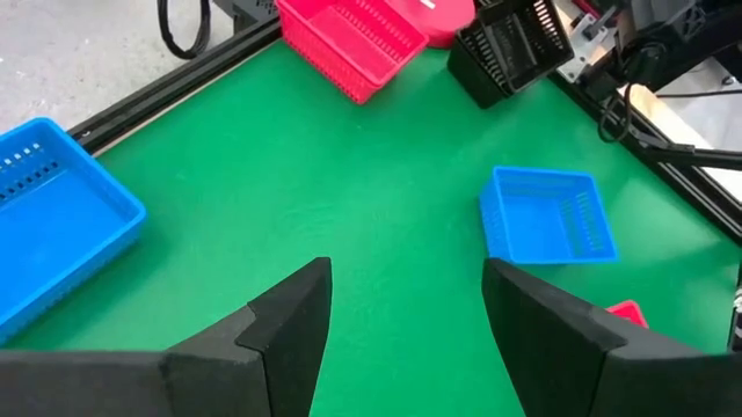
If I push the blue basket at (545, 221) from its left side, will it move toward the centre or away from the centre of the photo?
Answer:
away from the centre
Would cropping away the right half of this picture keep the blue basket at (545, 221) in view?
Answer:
no
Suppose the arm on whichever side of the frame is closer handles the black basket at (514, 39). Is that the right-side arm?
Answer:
yes
